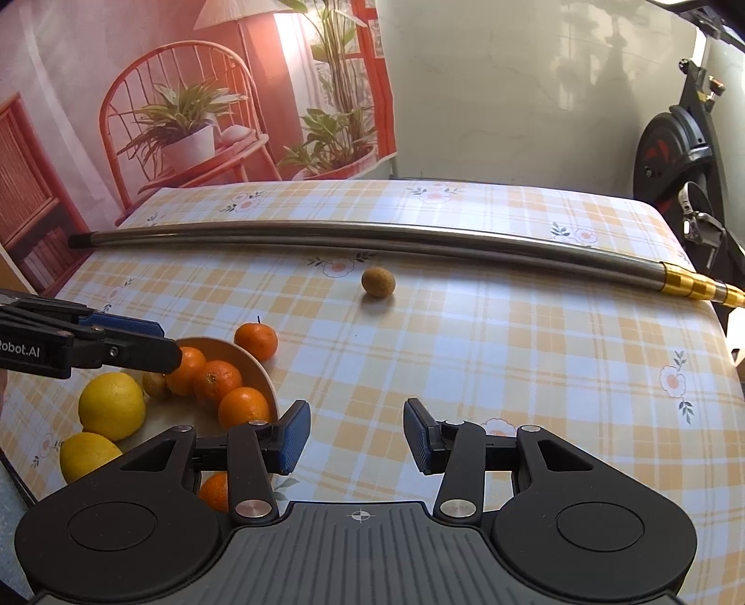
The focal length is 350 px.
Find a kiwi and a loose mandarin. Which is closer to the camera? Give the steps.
Kiwi: pixel (378, 281), depth ≈ 29.3 cm
Loose mandarin: pixel (256, 341), depth ≈ 26.0 cm
Comparison: 26.0 < 29.3
Closer to the camera: loose mandarin
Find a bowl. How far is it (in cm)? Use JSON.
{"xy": [264, 381], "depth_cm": 23.4}
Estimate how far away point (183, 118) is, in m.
0.651
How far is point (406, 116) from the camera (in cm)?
118.5
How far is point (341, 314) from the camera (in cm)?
30.2
